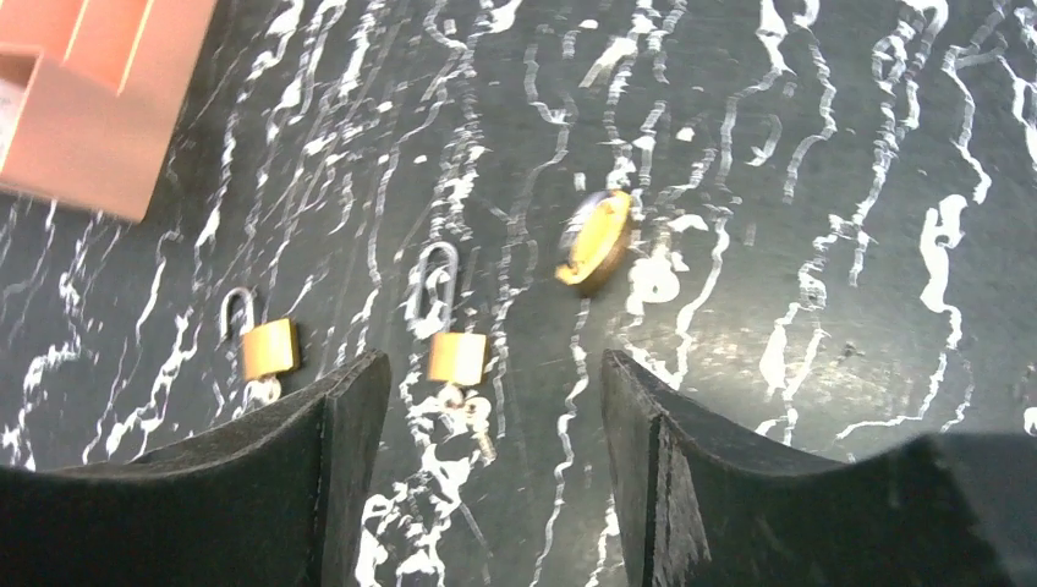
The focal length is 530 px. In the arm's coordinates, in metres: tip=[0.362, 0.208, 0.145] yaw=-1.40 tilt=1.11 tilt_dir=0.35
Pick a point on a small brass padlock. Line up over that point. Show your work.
Small brass padlock: pixel (268, 339)
Where the gripper would land: (588, 383)
Offset right in the image ≈ -0.195 m
Offset up in the image ≈ 0.031 m
Image right, in the arm's axes = (cos(yaw), sin(yaw)) = (cos(-1.40), sin(-1.40)) = (0.170, -0.985)
Image up, in the arm's axes = (-sin(yaw), cos(yaw)) = (0.985, 0.170)
Move = offset right × image right + offset up × image up = -0.195 × (0.170, -0.985) + 0.031 × (0.985, 0.170) = (-0.003, 0.197) m
Target = tip + move = (0.362, 0.208) + (-0.003, 0.197) = (0.359, 0.405) m
Distance to move = √((-0.003)² + 0.197²) = 0.197 m
Lined up before moving (within 0.02 m)? 0.197 ≥ 0.02, so no
